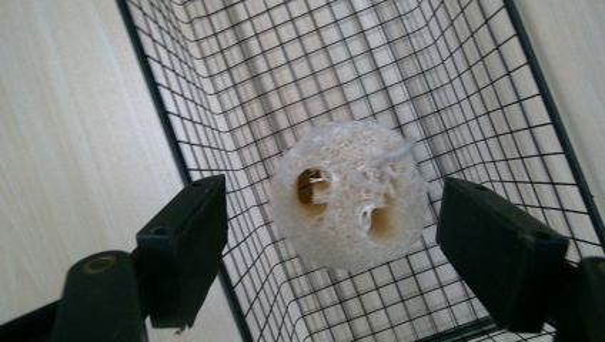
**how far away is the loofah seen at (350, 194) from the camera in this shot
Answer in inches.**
That's 4.7 inches.

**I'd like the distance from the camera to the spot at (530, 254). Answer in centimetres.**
Approximately 6.3 centimetres.

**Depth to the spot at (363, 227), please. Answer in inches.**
Roughly 4.7 inches.

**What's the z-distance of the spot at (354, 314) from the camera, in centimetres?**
Approximately 20.1 centimetres.

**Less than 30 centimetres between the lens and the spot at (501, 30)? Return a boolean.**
true

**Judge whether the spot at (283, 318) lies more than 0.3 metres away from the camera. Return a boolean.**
false

